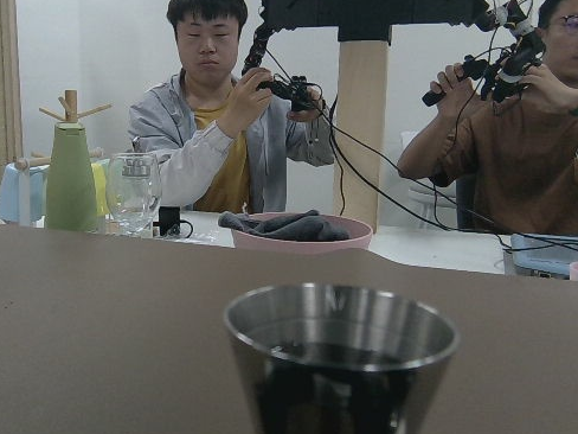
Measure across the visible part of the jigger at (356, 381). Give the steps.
Real size ~ 3.7 cm
Edge pixels: (242, 381), (440, 381)
Size in pixels = 440 - 242 = 198 px
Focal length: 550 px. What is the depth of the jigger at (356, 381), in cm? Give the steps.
Depth = focal length * real size / size in pixels = 550 * 3.7 / 198 = 10.3 cm
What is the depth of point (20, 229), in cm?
69.6
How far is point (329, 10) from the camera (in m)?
1.120
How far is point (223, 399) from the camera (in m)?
0.302
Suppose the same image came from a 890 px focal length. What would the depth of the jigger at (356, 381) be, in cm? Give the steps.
Depth = focal length * real size / size in pixels = 890 * 3.7 / 198 = 16.6 cm
